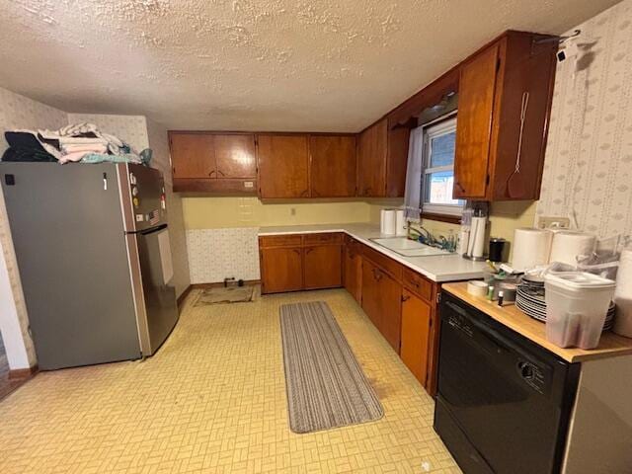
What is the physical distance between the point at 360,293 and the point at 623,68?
2.43 m

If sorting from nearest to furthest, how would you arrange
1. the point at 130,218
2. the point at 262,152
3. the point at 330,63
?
the point at 330,63, the point at 130,218, the point at 262,152

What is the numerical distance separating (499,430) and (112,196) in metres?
2.65

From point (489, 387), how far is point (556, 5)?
1721 millimetres

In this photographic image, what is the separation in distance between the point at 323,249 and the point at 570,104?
2.63 meters

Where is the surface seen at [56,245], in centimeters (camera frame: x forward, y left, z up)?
(196, 193, -6)

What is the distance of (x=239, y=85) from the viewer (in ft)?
6.46

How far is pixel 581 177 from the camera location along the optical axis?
1.39 meters

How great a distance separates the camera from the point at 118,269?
6.70 feet

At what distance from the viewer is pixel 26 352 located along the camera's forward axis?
2.02 m

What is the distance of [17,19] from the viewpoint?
121 centimetres

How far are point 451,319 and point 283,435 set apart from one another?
1.14 m

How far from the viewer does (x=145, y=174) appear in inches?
86.3

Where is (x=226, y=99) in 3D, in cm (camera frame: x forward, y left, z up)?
(225, 76, 118)

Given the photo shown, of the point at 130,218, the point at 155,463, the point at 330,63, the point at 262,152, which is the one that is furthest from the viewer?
the point at 262,152

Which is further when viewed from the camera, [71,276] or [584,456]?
[71,276]

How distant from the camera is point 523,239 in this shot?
143 cm

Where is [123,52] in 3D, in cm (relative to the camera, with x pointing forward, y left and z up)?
(150, 109, 105)

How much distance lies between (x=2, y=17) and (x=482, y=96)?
7.96 feet

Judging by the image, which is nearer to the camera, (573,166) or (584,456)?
(584,456)

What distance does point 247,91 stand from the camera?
209 cm

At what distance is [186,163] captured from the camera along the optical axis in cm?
337

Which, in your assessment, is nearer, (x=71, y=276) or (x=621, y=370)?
(x=621, y=370)
